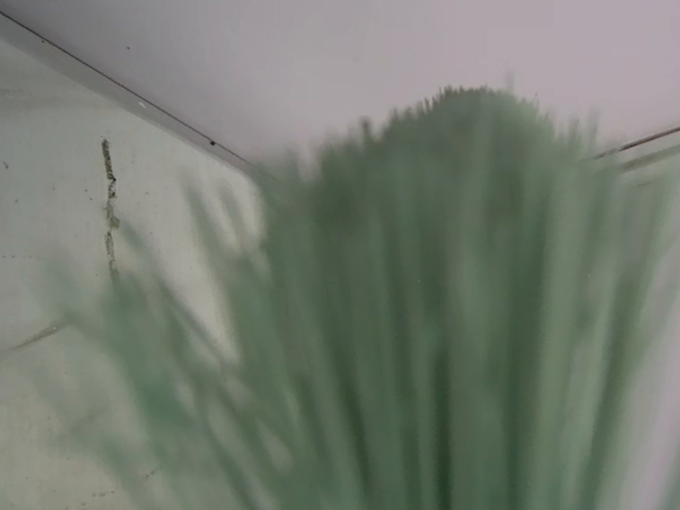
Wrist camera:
Let me know the depth of pixel x=448, y=35. [inches]
14.4 inches
Guess how far pixel x=635, y=147 is from the lens. [inches]
20.0 inches
Depth reading at pixel x=82, y=153, in inches?
12.2 inches
